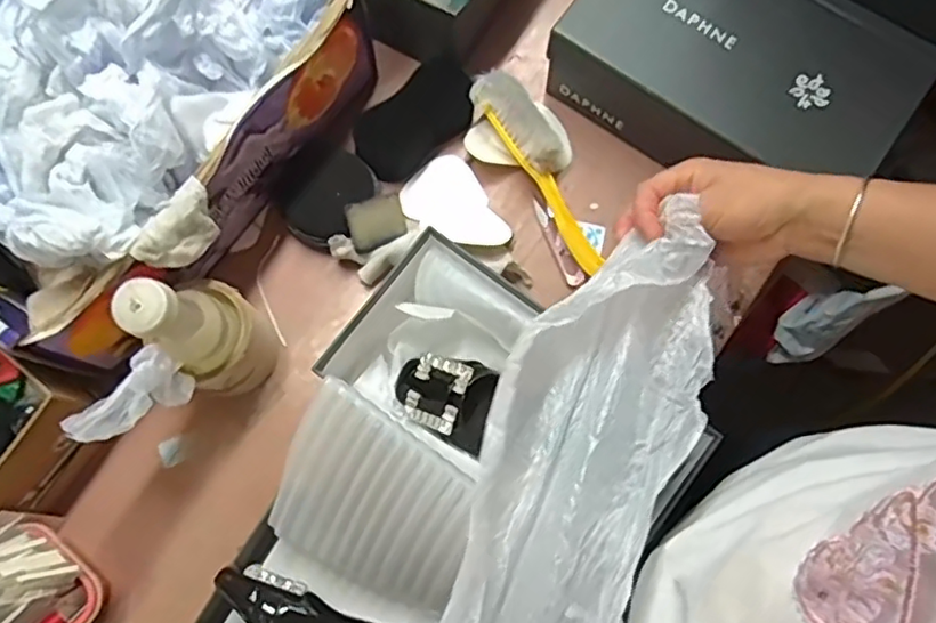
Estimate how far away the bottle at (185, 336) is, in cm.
56.2
